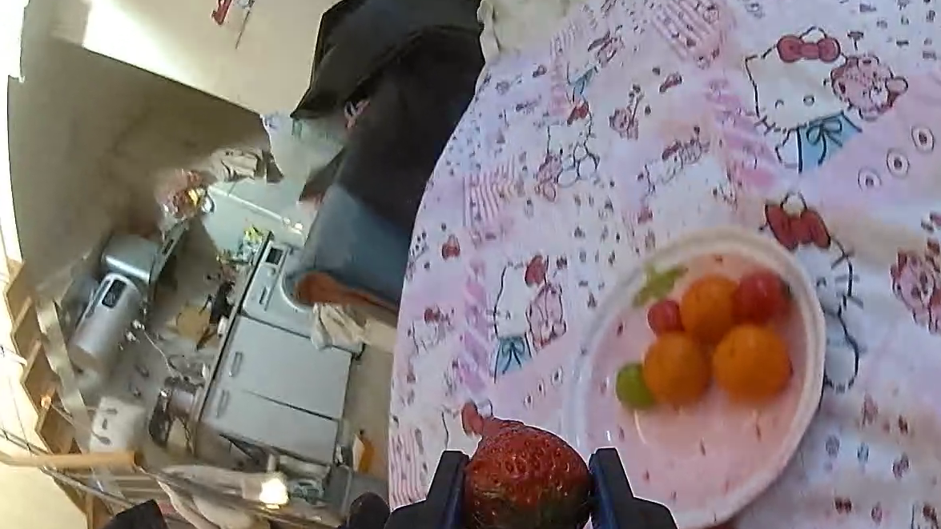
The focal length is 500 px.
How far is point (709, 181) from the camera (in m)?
0.333
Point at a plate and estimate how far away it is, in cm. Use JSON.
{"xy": [707, 458], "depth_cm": 27.7}
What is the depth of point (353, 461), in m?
2.285
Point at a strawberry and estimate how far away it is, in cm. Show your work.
Position in the image: (524, 480)
Opposite edges: (464, 488), (589, 495)
Size in the image = √((589 - 464)² + (495 - 488)²) = 125 px
Actual size ≈ 2.7 cm
Distance = focal length · actual size / size in the image = 500 · 2.7 / 125 = 10.8 cm
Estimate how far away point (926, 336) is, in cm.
18.4
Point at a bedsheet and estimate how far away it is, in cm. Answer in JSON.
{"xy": [902, 47], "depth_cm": 20.3}
